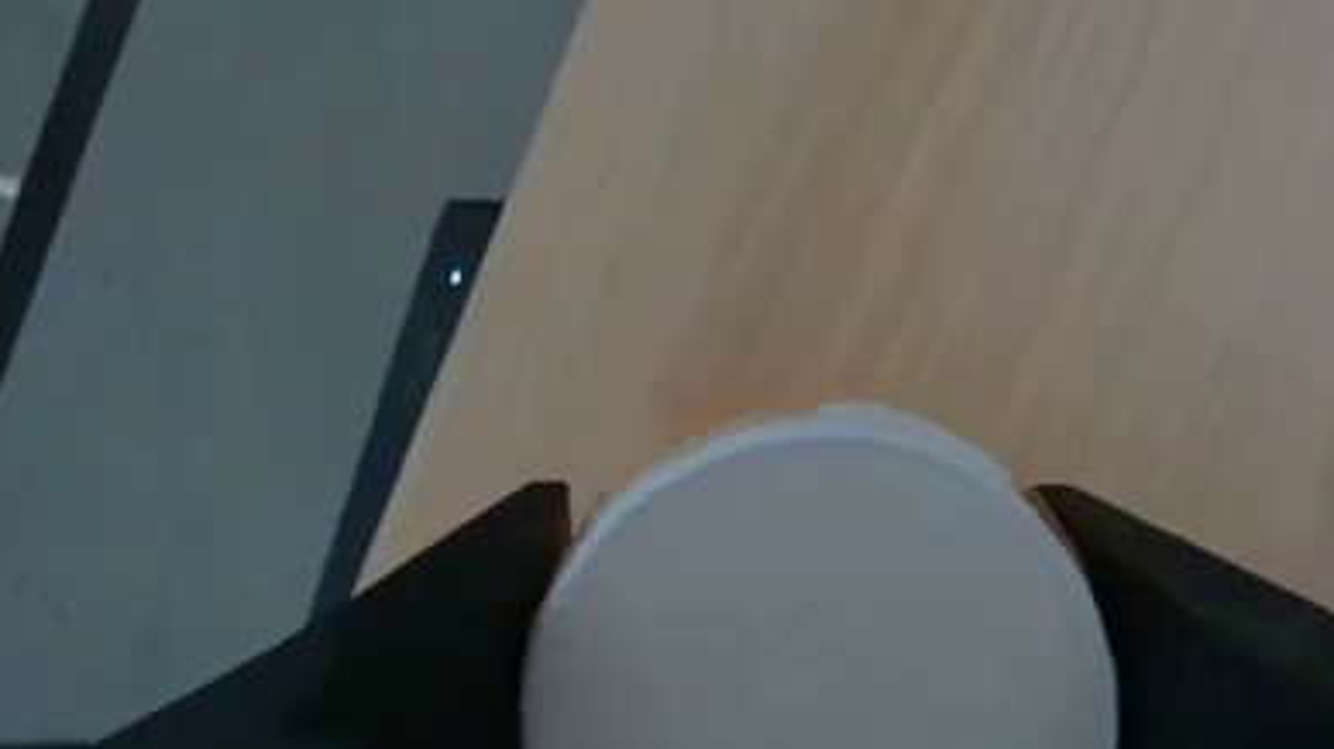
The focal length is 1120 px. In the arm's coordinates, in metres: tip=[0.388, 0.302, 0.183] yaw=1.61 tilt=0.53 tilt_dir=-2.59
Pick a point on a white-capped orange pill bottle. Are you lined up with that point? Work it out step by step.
White-capped orange pill bottle: at (819, 675)
Spot straight below the gripper: (818, 544)
Offset right in the picture ≈ 0.005 m
Offset up in the picture ≈ -0.007 m
Picture right, in the arm's axes = (cos(yaw), sin(yaw)) = (cos(1.61), sin(1.61)) = (-0.039, 0.999)
Picture up, in the arm's axes = (-sin(yaw), cos(yaw)) = (-0.999, -0.039)
Move = offset right * picture right + offset up * picture up = 0.005 * (-0.039, 0.999) + (-0.007) * (-0.999, -0.039) = (0.007, 0.005) m
Target = tip + move = (0.388, 0.302) + (0.007, 0.005) = (0.395, 0.307) m
Length of the move = sqrt(0.007^2 + 0.005^2) = 0.009 m
Lined up (within 0.02 m)? 0.009 < 0.02, so yes
